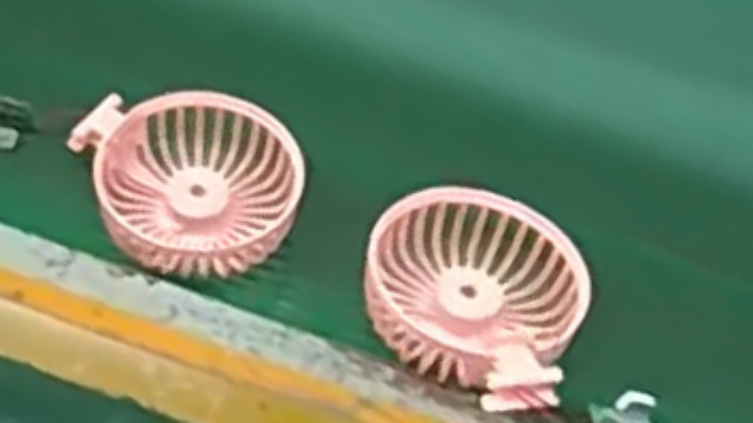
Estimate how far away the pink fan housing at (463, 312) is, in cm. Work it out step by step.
Edge pixels: (363, 298), (591, 298)
Real span ~ 9.5 cm
Span in the image = 591 - 363 = 228 px
Focal length ~ 1370 px
Distance from the camera = focal length * real span / span in the image = 1370 * 9.5 / 228 = 57.1 cm
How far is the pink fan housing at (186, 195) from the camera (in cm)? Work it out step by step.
Edge pixels: (69, 148), (300, 148)
Real span ~ 10.4 cm
Span in the image = 300 - 69 = 231 px
Distance from the camera = focal length * real span / span in the image = 1370 * 10.4 / 231 = 61.7 cm
